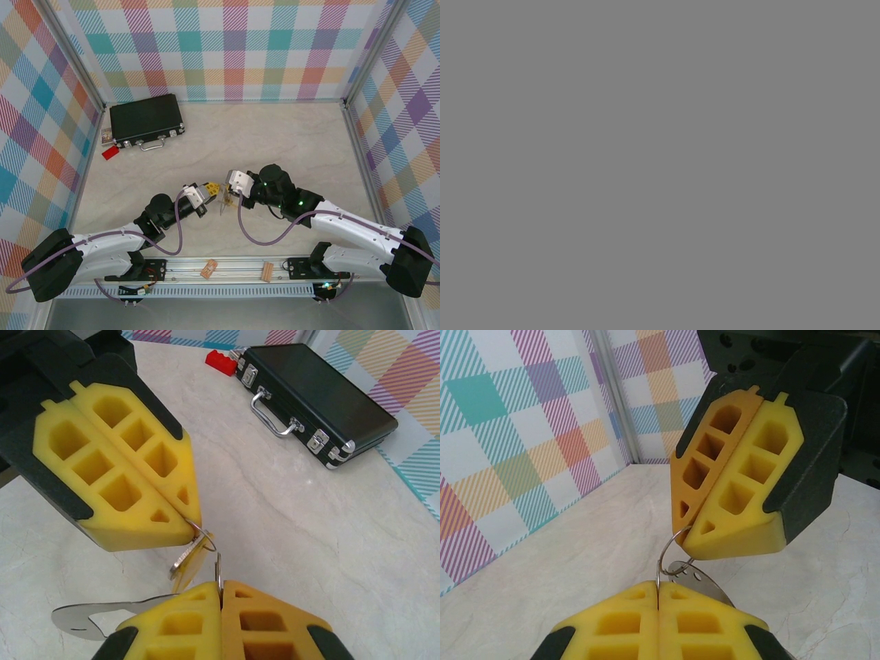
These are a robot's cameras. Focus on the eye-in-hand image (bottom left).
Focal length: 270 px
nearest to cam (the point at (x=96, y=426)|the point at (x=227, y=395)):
The point at (x=96, y=426).
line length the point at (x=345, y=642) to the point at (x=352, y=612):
41 millimeters.
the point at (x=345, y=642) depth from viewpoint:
310 millimeters.
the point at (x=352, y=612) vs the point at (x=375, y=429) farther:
The point at (x=375, y=429).
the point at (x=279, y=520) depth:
387 millimeters.
